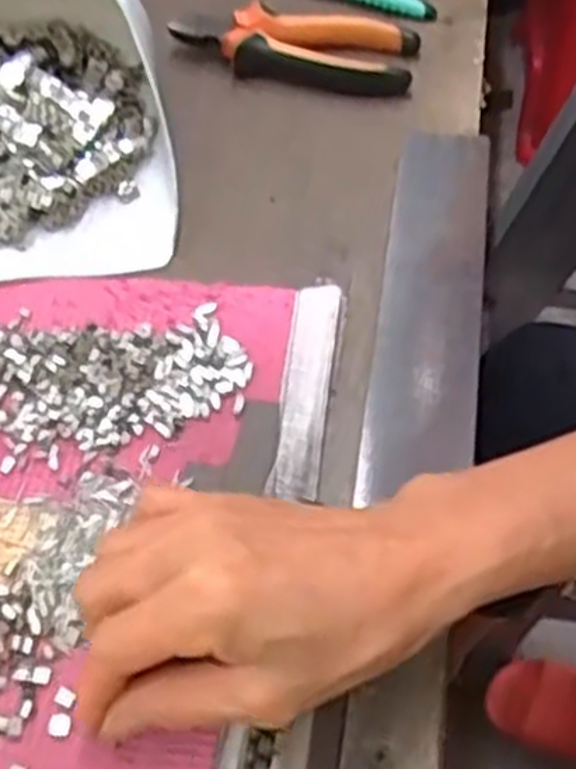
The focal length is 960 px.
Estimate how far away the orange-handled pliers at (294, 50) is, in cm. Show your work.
Edge pixels: (168, 22), (415, 58)
Physical span across the view ≈ 15.2 cm
Span in the image = √((415 − 168)² + (58 − 22)²) = 250 px
Depth = focal length × physical span / span in the image = 960 × 15.2 / 250 = 58.4 cm
